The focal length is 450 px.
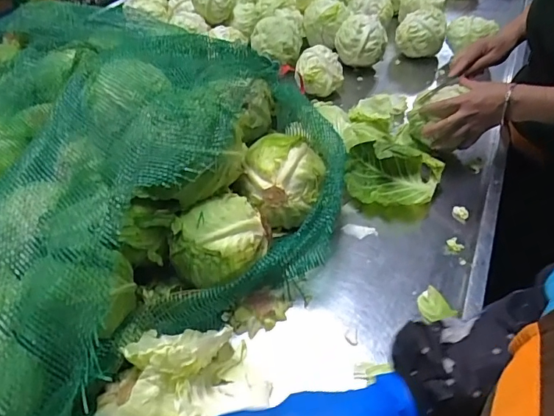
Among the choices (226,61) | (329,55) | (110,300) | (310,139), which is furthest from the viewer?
(329,55)

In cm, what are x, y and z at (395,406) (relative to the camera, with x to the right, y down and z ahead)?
(9.3, 15.6, 36.3)

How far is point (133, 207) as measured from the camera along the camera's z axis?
577mm

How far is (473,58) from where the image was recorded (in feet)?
2.65

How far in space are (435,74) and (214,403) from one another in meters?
0.94

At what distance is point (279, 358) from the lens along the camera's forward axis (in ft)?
1.90

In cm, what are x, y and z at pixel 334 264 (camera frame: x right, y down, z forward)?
(8.5, 8.3, 67.2)

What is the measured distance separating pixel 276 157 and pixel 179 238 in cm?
17.2

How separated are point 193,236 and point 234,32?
0.71 m

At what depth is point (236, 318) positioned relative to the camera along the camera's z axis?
600 millimetres

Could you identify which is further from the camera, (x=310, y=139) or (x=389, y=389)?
(x=310, y=139)

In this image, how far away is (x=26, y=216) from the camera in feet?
1.73

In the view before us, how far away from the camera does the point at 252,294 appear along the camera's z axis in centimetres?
60.5

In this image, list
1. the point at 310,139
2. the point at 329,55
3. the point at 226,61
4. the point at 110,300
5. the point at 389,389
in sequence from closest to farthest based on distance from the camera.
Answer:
the point at 389,389
the point at 110,300
the point at 310,139
the point at 226,61
the point at 329,55

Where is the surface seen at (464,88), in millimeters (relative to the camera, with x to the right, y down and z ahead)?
(325, -206, 769)

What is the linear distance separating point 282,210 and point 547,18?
20.67 inches

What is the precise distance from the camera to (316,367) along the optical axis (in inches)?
22.18

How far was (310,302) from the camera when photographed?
0.62 m

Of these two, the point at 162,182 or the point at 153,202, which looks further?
the point at 153,202

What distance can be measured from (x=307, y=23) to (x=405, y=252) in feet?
2.46

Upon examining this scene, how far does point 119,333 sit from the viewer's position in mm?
547

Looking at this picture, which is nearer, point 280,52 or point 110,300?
point 110,300

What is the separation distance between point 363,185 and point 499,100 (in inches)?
10.08
